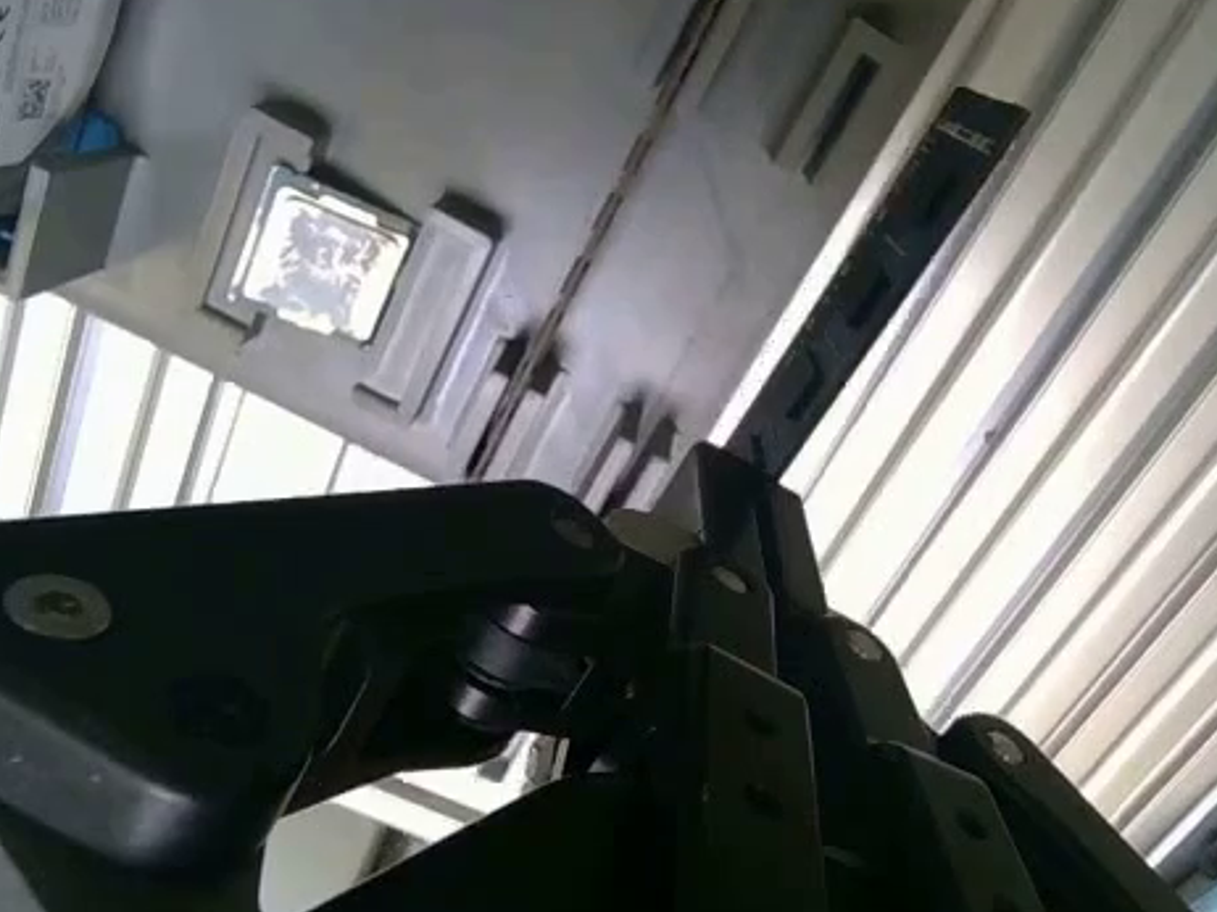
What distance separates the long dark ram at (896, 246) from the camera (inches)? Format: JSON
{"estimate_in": 6}
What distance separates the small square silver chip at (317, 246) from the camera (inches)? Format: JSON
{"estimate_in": 10}
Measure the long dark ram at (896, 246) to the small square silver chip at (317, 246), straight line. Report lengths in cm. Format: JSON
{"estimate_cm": 17}
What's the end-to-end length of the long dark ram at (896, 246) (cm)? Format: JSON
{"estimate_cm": 6}
